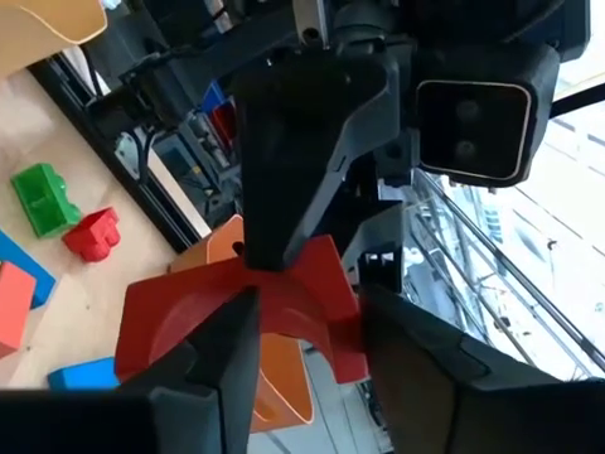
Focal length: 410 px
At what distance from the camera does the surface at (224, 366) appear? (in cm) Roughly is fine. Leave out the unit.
7
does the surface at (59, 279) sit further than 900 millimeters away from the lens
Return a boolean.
False
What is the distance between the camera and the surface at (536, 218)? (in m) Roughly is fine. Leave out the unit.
4.70
